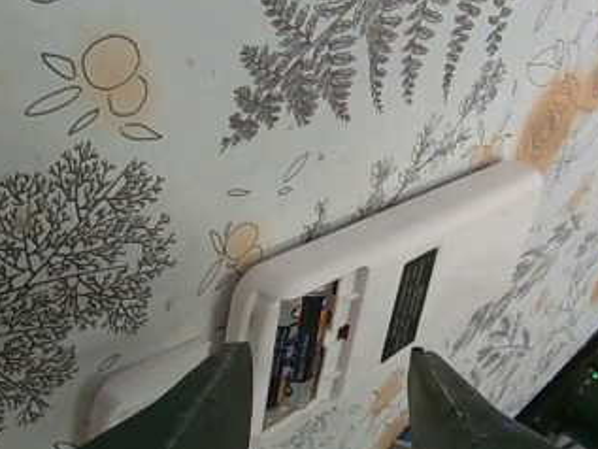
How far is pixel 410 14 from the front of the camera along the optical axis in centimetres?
18.4

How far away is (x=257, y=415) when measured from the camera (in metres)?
0.190

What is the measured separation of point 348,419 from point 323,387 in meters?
0.069

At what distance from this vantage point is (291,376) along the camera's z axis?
19.3cm

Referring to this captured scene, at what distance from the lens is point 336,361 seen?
204 millimetres

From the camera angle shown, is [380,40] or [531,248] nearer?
[380,40]

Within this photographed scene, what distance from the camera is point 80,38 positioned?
123 millimetres

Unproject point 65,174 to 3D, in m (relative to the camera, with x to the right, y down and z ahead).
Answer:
(-0.041, -0.009, 0.133)

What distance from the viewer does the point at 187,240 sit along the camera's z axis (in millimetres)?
163

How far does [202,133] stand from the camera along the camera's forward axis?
152 mm

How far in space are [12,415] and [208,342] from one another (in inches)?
2.01

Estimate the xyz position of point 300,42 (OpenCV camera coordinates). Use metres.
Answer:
(0.001, -0.039, 0.161)

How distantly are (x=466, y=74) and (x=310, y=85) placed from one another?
0.222 feet

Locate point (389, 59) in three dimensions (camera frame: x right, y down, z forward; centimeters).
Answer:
(2.3, -4.1, 18.6)

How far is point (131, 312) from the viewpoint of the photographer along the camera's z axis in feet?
0.527

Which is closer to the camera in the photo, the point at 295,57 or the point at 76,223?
the point at 76,223

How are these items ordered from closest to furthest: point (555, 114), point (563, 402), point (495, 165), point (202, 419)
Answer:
1. point (202, 419)
2. point (495, 165)
3. point (555, 114)
4. point (563, 402)

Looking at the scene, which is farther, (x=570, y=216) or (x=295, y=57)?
(x=570, y=216)

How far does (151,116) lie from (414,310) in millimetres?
112

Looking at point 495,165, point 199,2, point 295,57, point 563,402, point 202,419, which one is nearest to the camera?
point 202,419

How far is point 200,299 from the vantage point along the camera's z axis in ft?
0.576

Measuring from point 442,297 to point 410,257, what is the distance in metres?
0.034

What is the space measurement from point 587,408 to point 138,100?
456mm
